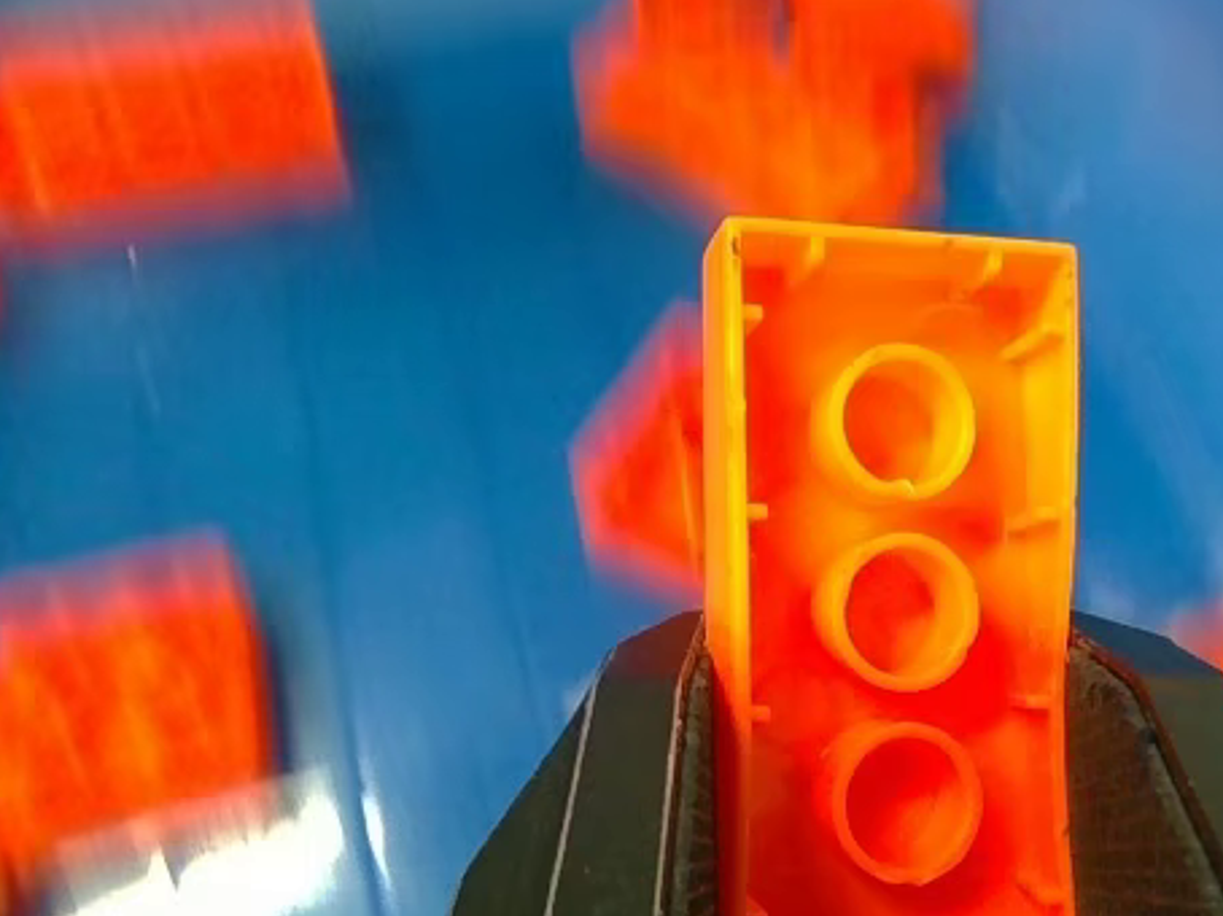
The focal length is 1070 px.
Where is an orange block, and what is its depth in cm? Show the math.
Position in the image: (890, 367)
Edge pixels: (707, 618), (1068, 617)
Apparent size = √((1068 - 707)² + (618 - 617)²) = 361 px
Physical size ≈ 3.0 cm
Depth = focal length · physical size / apparent size = 1070 · 3.0 / 361 = 8.9 cm
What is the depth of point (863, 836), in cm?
8.8
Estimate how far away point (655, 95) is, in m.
0.21
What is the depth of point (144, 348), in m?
0.19
